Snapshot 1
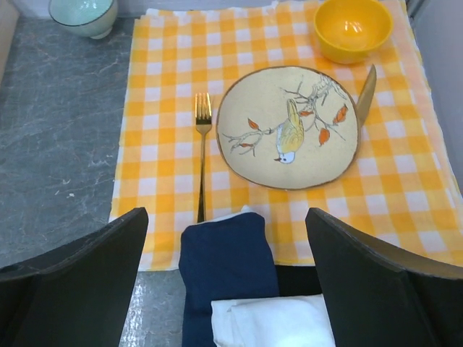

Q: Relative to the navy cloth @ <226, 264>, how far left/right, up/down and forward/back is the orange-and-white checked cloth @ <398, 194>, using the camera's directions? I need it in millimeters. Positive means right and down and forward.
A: [222, -74, 46]
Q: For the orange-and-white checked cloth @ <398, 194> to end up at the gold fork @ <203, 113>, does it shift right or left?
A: left
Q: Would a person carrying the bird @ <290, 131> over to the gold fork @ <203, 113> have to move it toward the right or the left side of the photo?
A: left
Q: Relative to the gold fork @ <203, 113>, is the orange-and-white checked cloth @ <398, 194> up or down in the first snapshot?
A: down
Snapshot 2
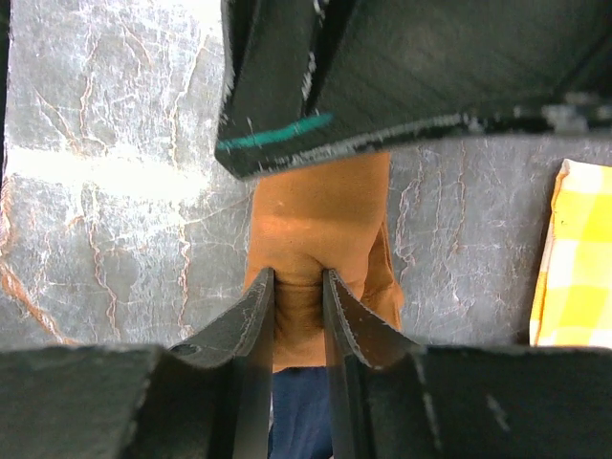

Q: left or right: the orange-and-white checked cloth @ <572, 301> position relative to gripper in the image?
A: right
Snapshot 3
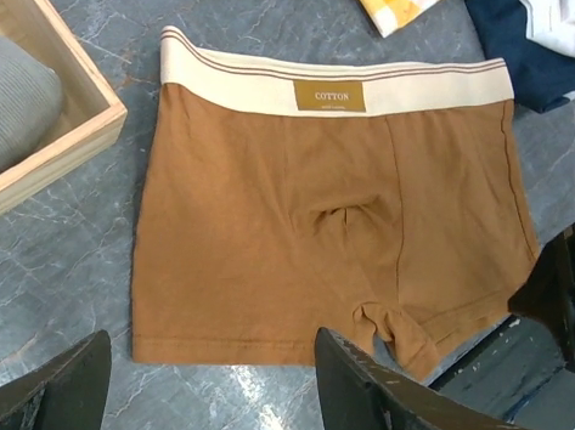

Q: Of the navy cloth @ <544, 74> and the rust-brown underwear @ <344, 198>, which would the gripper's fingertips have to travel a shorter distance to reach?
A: rust-brown underwear
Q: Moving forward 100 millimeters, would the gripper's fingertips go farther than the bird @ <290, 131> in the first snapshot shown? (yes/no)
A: No.
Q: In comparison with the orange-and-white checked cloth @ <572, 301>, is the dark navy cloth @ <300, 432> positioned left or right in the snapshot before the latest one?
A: left
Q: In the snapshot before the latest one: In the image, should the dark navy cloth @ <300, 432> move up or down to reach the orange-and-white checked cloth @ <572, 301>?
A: up
